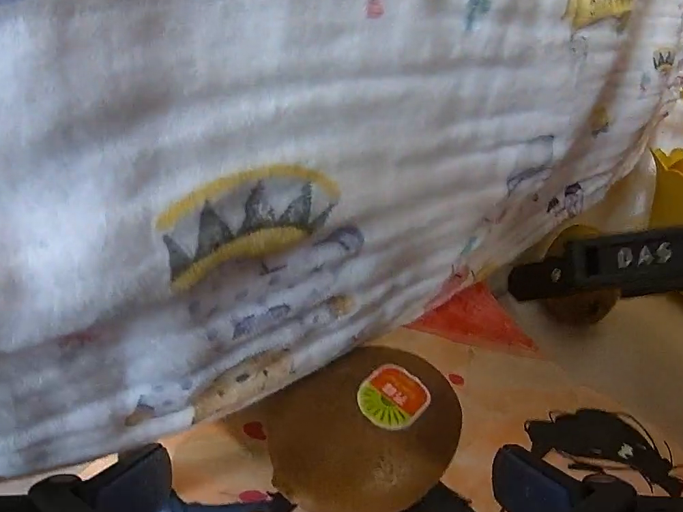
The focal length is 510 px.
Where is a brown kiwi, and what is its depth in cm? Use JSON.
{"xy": [348, 470], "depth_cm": 13.3}
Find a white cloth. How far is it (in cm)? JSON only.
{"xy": [132, 137], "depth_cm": 6.1}
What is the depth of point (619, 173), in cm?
27.2
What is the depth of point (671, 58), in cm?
24.1
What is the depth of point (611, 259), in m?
0.183
